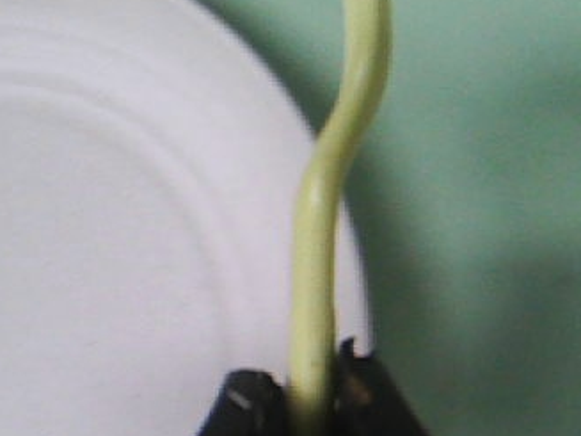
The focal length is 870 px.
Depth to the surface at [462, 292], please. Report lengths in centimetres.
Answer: 21.2 centimetres
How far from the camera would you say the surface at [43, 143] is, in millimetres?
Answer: 232 millimetres
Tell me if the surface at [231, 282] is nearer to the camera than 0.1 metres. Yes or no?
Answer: no
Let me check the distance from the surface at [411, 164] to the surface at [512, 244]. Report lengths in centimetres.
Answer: 3.2 centimetres
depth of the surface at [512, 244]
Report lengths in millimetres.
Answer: 212 millimetres
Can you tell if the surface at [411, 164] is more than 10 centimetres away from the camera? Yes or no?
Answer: yes
